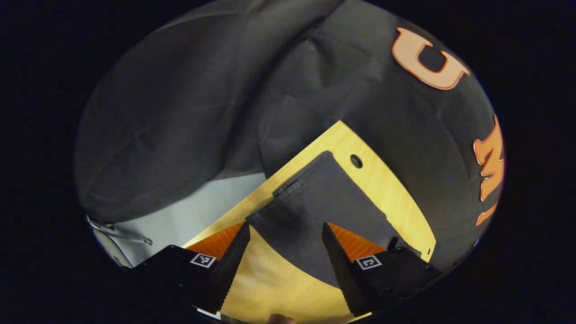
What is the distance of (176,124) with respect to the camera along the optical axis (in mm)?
361

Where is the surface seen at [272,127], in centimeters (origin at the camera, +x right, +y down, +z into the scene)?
(-8.8, -24.1, 77.6)

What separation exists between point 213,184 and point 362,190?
974mm

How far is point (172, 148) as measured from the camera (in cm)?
42.9

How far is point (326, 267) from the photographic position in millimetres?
222

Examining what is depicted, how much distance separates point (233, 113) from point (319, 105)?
39.3 cm

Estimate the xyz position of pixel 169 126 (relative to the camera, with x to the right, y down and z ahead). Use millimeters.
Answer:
(-393, -147, 345)

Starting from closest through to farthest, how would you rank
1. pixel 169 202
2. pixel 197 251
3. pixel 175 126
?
pixel 197 251 → pixel 175 126 → pixel 169 202

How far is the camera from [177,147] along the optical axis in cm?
44.7

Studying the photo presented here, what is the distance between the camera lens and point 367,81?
39.8 centimetres

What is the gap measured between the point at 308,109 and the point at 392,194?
1.909 feet

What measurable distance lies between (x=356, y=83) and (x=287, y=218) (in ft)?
1.915

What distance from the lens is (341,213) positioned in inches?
12.88

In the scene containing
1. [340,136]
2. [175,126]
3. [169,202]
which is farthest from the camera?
[169,202]

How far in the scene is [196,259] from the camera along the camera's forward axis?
61mm

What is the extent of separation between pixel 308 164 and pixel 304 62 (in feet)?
1.629

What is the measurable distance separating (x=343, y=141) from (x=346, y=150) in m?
0.048

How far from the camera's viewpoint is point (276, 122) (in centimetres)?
75.3

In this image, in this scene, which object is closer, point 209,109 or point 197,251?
point 197,251

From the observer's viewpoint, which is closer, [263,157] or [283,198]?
[283,198]

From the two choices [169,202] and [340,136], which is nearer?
[340,136]

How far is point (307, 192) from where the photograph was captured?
32.0 cm

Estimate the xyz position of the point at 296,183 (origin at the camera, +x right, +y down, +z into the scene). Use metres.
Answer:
(0.020, 0.047, 0.319)
